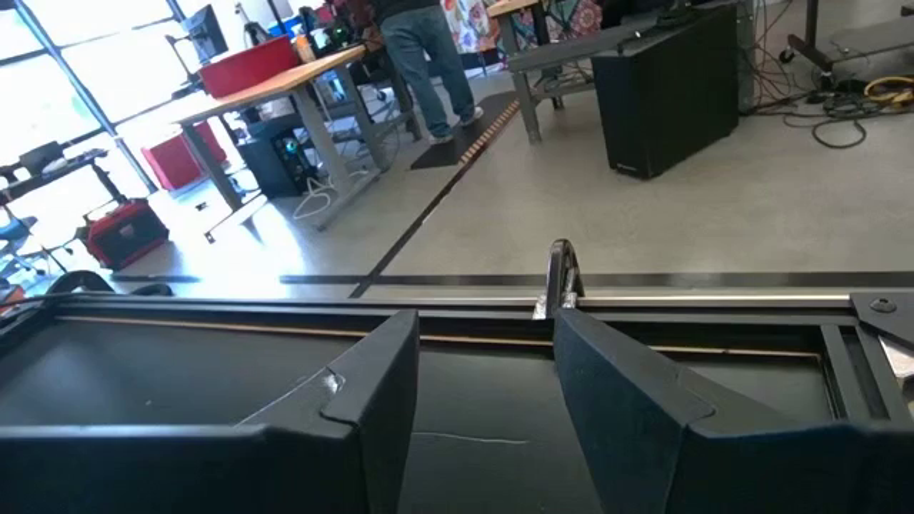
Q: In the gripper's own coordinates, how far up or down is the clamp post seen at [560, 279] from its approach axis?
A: down 2.5 inches
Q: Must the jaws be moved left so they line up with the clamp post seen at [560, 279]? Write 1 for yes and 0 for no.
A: 0
